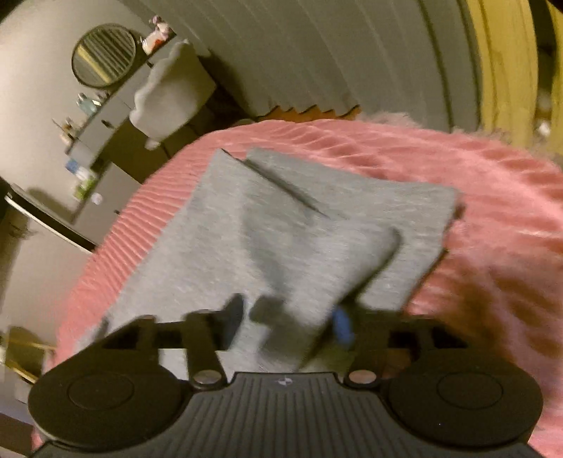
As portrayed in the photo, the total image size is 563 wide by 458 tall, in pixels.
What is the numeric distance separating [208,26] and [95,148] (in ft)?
2.907

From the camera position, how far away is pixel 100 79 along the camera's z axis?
1.212 meters

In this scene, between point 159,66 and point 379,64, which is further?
point 159,66

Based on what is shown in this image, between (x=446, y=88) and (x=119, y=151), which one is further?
(x=119, y=151)

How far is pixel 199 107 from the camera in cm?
126.2

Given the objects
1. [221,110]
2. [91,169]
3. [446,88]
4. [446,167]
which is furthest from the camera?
[221,110]

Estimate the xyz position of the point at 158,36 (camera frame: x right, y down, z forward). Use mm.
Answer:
(-852, -1284, 1188)

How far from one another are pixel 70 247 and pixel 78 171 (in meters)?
0.591

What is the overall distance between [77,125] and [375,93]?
1.734m

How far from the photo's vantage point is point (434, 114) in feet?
2.289

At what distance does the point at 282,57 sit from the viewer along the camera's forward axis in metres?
0.961

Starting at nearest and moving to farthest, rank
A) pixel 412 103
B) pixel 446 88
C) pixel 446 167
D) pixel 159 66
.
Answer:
pixel 446 167 < pixel 446 88 < pixel 412 103 < pixel 159 66

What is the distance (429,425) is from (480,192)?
0.177 meters

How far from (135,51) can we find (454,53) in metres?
1.913

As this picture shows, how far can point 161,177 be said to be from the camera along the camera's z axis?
0.556 m

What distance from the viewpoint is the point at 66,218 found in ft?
4.148

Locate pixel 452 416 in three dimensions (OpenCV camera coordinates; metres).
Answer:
(0.033, 0.037, 0.038)

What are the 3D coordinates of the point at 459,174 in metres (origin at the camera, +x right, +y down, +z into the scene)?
(0.132, -0.048, 0.174)

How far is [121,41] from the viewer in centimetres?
119.1

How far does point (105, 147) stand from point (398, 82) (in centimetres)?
148.4

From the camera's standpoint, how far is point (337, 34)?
69.1 cm

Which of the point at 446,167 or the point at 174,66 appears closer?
the point at 446,167

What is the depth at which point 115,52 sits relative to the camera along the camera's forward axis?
1.199 meters
